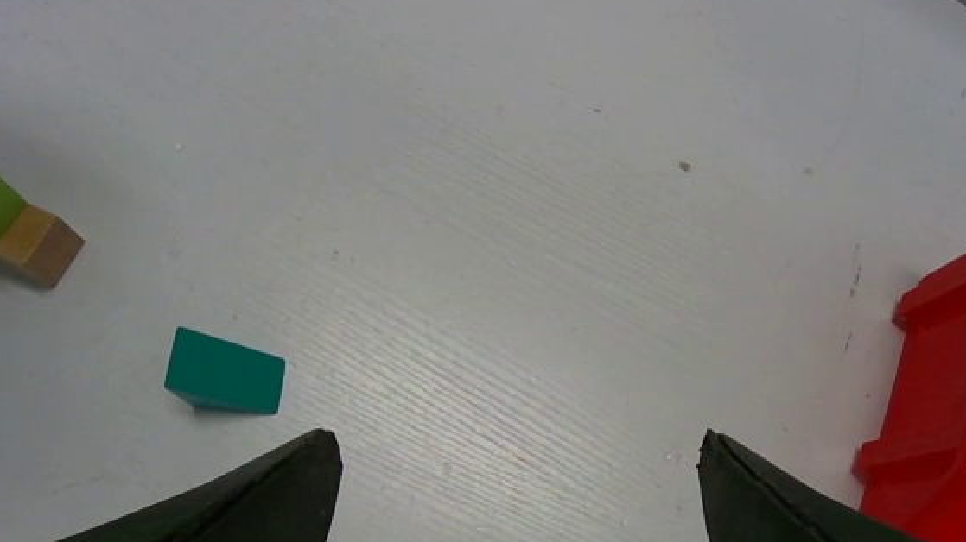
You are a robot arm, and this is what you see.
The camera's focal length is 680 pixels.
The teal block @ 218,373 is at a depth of 0.27m.
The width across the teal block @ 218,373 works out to 0.03m.
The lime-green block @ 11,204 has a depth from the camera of 0.26m.
